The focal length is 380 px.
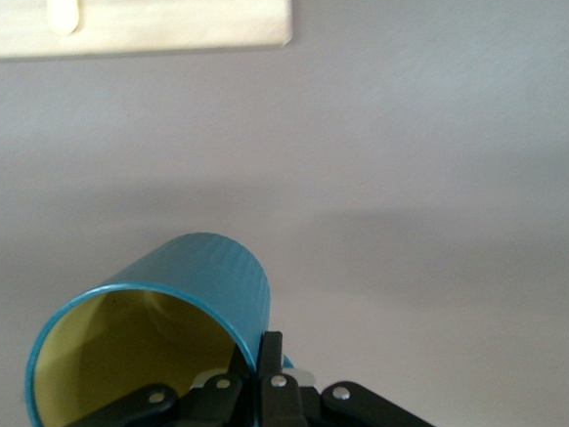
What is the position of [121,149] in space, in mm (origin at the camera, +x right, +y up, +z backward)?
(-147, 58, -341)

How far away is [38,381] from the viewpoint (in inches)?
5.31

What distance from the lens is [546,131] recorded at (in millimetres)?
320

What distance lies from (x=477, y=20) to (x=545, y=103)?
0.296 ft

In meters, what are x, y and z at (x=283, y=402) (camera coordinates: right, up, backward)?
(0.000, -0.053, -0.106)

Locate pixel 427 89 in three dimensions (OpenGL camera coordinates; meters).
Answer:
(0.121, 0.105, -0.318)

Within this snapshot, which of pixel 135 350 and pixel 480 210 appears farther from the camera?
pixel 480 210

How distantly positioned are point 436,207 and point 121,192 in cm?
28.7

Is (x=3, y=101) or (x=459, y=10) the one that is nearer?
(x=459, y=10)

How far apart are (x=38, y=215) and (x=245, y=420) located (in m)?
0.324

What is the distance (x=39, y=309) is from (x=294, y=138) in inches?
12.01

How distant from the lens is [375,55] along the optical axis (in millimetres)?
315

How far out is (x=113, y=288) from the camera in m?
0.125

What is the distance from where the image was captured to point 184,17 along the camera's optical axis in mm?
310

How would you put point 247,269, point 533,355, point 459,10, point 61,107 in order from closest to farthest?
point 247,269
point 459,10
point 61,107
point 533,355

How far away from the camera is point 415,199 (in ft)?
1.107

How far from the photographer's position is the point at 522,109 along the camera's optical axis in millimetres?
317

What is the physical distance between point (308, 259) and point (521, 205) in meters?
0.196

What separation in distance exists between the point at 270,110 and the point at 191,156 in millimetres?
82

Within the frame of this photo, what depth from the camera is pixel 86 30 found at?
1.033ft

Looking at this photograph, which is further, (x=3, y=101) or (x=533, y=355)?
(x=533, y=355)

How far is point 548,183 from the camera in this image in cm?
32.8

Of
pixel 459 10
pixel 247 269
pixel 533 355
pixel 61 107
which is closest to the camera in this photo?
pixel 247 269
